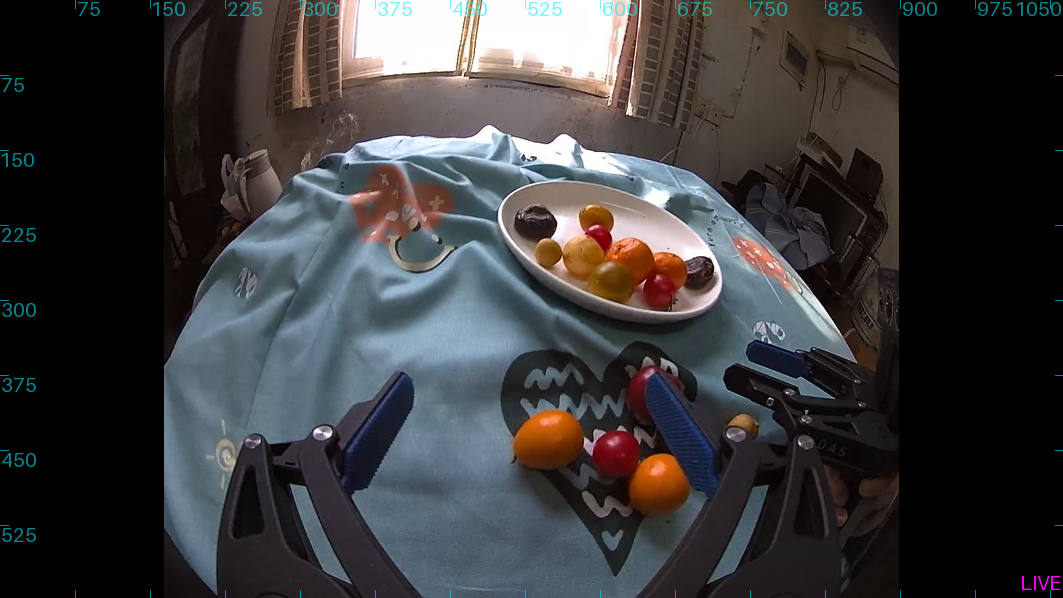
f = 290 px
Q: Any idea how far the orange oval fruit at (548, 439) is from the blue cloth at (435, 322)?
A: approx. 125 mm
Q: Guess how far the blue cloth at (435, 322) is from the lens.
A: approx. 213 mm
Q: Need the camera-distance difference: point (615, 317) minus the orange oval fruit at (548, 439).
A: approx. 84 mm
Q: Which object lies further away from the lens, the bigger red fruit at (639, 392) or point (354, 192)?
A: point (354, 192)
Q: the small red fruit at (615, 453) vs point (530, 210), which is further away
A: point (530, 210)
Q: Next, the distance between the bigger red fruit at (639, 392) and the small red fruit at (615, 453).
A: approx. 44 mm
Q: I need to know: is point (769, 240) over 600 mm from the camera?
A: yep
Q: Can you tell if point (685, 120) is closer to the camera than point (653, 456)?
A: nope
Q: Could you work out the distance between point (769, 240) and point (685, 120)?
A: approx. 542 mm
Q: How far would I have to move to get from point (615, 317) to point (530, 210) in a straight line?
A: approx. 149 mm
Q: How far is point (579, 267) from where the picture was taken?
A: approx. 249 mm
